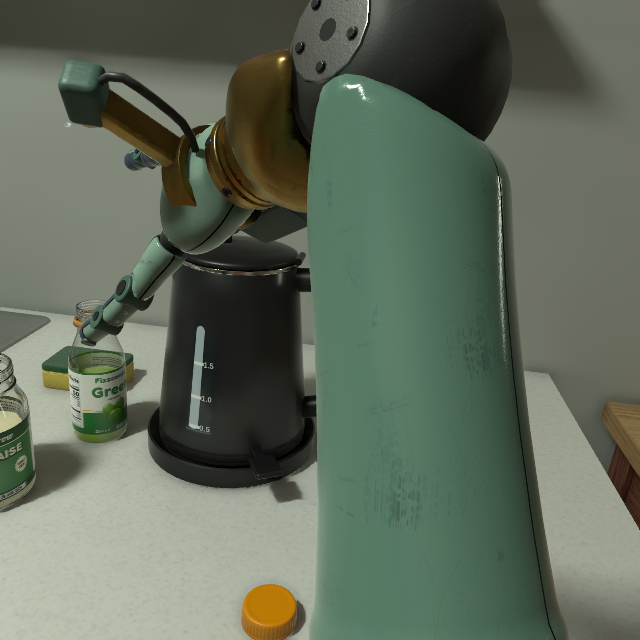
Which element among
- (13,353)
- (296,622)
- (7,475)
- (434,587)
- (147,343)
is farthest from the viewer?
(147,343)

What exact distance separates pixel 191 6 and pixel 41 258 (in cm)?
44.8

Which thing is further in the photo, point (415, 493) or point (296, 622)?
point (296, 622)

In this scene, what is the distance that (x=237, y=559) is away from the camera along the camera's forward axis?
0.486 meters

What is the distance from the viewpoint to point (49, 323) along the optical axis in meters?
0.924

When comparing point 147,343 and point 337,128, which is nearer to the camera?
point 337,128

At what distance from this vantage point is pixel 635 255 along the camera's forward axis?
82.7 centimetres

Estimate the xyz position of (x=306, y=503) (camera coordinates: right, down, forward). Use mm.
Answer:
(-13, 176, 562)

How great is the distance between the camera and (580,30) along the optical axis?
0.743 m

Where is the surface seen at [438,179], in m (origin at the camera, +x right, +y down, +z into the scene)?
(0.029, -0.034, 0.144)

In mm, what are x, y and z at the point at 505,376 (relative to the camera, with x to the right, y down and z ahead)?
(45, 14, 142)

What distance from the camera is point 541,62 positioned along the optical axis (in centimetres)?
76.0

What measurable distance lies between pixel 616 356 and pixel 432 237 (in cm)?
85.1

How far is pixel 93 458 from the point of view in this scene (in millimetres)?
601

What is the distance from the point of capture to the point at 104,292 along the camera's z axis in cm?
94.4

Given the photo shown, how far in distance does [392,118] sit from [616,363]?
0.861 meters

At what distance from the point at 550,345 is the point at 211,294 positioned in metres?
0.572

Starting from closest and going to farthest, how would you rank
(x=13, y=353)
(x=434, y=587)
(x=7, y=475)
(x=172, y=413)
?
1. (x=434, y=587)
2. (x=7, y=475)
3. (x=172, y=413)
4. (x=13, y=353)

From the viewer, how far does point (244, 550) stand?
1.630 ft

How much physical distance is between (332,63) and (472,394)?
93 mm

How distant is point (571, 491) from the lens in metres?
0.615

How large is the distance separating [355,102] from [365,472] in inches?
3.62

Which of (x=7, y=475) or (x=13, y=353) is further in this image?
(x=13, y=353)
